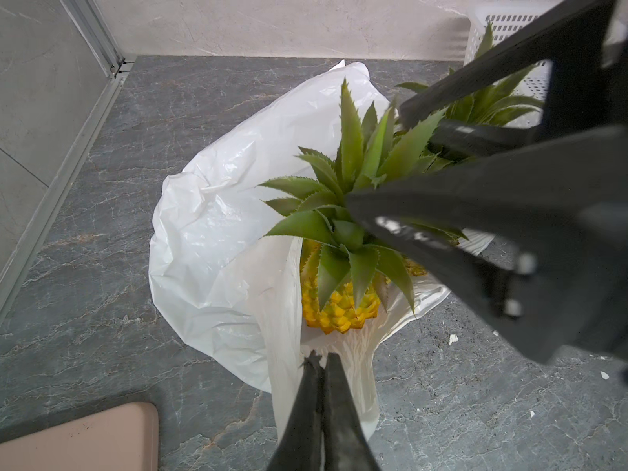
<question>Give the depth of point (603,441) relative to the camera. Roughly is fine.</question>
<answer>About 25 cm</answer>
<question>Check if point (139,139) is closer to camera than point (601,368).</question>
<answer>No</answer>
<question>Say how far point (603,441) is from point (509,399). Roughly is fine.</question>
<answer>About 9 cm</answer>
<question>From this vantage point, how far off is point (462,443)? Roughly is fine.</question>
<answer>About 25 cm</answer>
<question>Please tell me whether point (412,75) or point (509,399) is farther from the camera.</question>
<answer>Point (412,75)</answer>
<question>What depth would a depth sensor at the camera report for point (300,18)? Roughly is fine.</question>
<answer>About 50 cm</answer>
